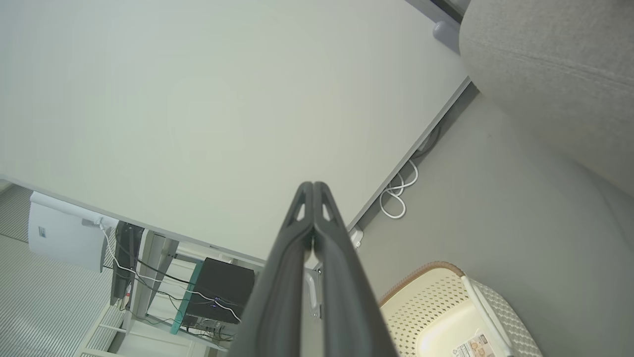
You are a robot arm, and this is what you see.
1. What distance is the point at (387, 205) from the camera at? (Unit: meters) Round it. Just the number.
0.88
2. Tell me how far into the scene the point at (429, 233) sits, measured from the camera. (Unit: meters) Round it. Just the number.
0.67
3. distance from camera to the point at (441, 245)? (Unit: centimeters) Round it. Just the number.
62
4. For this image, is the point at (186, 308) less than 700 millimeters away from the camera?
No
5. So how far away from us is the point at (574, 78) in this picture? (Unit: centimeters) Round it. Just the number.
18
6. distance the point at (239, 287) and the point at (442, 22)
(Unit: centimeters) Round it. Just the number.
220
